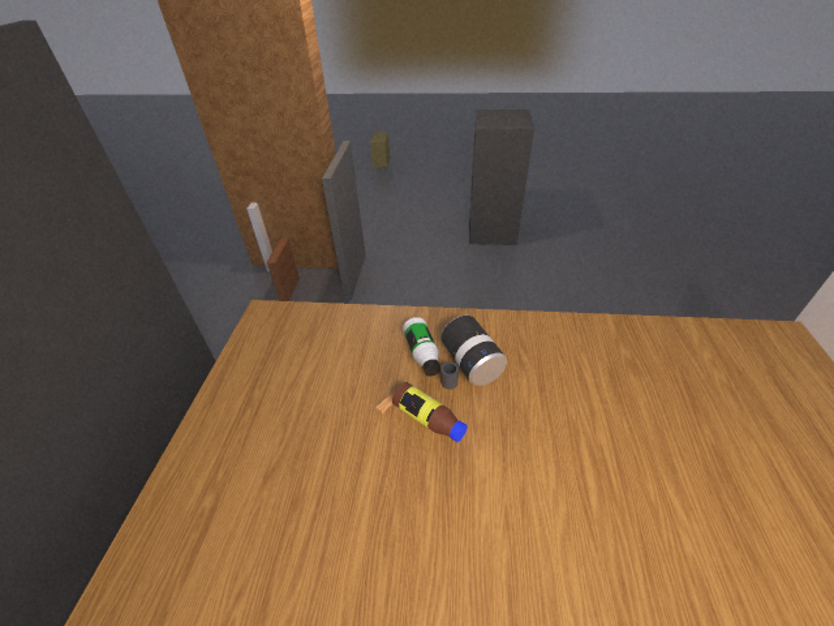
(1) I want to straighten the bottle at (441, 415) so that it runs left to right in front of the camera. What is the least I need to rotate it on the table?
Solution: 39 degrees
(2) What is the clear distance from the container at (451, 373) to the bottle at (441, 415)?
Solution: 0.04 metres
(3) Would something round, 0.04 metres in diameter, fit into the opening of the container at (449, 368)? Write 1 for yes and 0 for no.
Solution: 0
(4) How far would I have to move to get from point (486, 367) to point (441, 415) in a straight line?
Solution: 0.12 metres
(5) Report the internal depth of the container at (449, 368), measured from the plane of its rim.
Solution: 0.03 metres
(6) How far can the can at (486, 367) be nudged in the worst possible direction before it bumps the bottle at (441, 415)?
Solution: 0.07 metres
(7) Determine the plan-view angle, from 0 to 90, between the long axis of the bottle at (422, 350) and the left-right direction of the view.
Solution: 73 degrees
